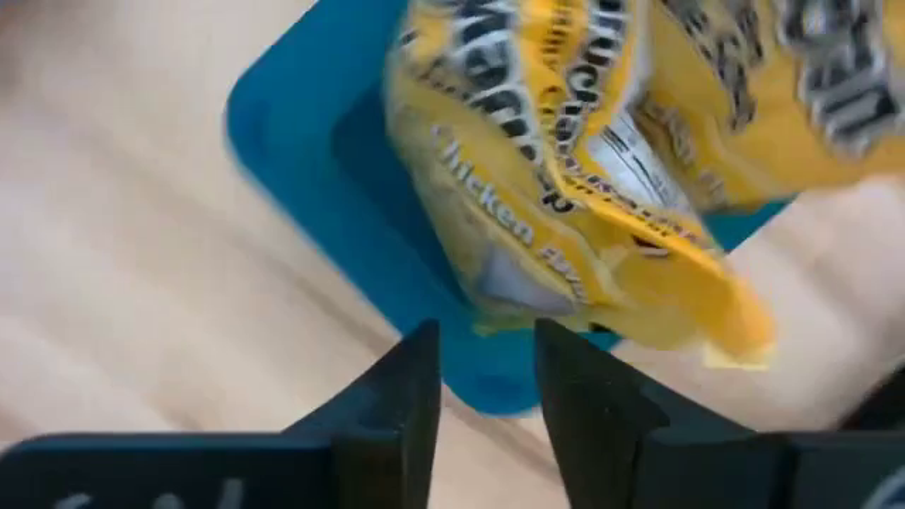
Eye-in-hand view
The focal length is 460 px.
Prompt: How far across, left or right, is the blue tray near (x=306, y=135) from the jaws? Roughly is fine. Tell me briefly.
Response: About 7 cm to the left, I think.

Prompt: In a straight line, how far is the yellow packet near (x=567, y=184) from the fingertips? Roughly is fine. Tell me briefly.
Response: The gap is 4 cm.

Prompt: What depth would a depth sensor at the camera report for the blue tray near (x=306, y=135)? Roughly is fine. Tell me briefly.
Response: Somewhere near 19 cm.

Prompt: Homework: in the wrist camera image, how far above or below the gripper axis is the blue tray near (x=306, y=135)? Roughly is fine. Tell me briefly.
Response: It's 4 cm up.

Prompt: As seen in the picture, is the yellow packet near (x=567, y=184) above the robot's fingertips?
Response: Yes.

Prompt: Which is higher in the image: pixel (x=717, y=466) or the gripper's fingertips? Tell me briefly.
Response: In the image, the gripper's fingertips appear higher than pixel (x=717, y=466).

